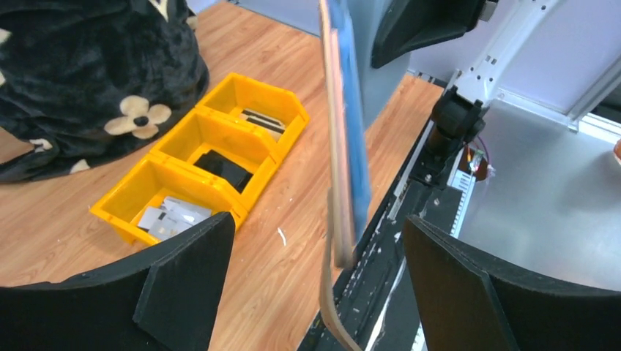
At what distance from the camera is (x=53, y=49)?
439 millimetres

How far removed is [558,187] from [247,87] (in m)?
0.653

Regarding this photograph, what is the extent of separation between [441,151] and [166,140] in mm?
496

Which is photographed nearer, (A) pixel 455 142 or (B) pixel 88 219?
(B) pixel 88 219

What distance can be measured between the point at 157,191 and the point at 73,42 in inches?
9.65

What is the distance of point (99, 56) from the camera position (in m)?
0.465

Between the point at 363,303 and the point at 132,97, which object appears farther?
the point at 132,97

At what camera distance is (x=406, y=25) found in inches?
5.26

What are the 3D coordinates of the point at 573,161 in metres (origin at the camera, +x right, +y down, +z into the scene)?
(0.549, -0.036, 0.668)

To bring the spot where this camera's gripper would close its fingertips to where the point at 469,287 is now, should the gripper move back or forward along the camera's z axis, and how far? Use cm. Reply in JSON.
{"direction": "back", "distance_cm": 6.9}

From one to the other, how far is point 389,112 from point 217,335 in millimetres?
551

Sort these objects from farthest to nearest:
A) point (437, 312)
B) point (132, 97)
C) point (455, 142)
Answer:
point (455, 142)
point (132, 97)
point (437, 312)

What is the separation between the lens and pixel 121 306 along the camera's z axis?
0.065m

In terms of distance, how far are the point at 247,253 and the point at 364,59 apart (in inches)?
16.61

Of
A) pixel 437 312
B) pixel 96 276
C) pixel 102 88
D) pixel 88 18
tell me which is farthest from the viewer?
pixel 102 88

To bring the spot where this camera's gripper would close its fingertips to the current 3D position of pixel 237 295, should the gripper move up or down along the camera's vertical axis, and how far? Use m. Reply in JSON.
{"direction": "down", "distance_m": 0.151}

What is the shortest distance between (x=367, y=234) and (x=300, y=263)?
125mm

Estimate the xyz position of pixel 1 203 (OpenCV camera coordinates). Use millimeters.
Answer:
(-510, 41, 508)

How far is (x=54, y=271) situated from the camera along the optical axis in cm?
45.4

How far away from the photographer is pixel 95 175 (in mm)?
554

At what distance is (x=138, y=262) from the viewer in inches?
3.28

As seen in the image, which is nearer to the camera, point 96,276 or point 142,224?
point 96,276

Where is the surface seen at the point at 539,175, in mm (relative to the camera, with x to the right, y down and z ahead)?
(455, -6, 638)

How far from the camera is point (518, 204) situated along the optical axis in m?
0.592

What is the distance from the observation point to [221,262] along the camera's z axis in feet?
0.430

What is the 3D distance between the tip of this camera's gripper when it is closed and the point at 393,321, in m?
0.373

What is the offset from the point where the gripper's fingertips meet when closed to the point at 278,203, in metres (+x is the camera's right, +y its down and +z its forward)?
(-0.065, 0.025, 0.403)
